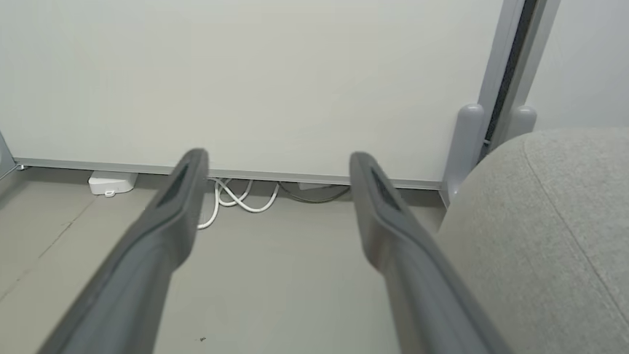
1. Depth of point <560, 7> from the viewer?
504 mm
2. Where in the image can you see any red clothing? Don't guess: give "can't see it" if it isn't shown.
can't see it
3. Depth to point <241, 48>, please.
563 mm
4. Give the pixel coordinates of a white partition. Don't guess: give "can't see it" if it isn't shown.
<196, 28>
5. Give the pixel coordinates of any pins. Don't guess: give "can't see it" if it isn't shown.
can't see it
